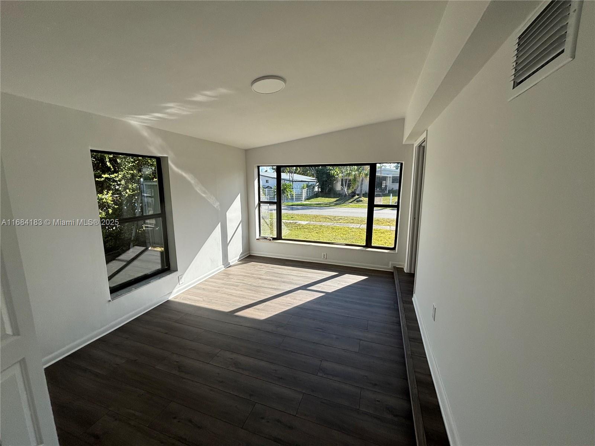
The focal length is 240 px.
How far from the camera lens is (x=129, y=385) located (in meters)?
1.98

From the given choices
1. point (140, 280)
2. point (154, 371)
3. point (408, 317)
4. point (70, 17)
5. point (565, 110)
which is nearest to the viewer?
point (565, 110)

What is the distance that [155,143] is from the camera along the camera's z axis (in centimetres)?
307

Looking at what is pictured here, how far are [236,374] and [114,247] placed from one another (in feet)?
6.68

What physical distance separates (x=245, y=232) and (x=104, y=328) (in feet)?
9.80

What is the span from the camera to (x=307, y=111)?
2969 mm

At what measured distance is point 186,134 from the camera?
3.50 metres

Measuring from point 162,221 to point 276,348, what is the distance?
92.4 inches

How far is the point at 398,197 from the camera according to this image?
4.33 meters

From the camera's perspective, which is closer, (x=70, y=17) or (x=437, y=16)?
(x=70, y=17)

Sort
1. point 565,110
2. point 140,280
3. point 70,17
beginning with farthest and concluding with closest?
point 140,280, point 70,17, point 565,110

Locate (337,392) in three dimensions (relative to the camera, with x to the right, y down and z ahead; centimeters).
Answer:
(32, 134, 190)

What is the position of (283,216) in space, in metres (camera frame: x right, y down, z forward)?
(-0.31, -0.15, 5.30)

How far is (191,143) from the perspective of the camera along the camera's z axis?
12.0ft

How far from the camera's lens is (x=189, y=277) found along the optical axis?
12.4 feet

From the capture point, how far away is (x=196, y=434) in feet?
5.25

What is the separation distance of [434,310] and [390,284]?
1896mm

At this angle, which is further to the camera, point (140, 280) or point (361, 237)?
point (361, 237)

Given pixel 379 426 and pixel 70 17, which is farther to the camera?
pixel 379 426

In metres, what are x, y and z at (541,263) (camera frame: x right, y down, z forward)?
(0.78, 0.13, 0.77)

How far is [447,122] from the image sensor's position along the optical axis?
1966 mm

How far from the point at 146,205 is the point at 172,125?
109 cm

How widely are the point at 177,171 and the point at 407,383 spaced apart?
3612 millimetres
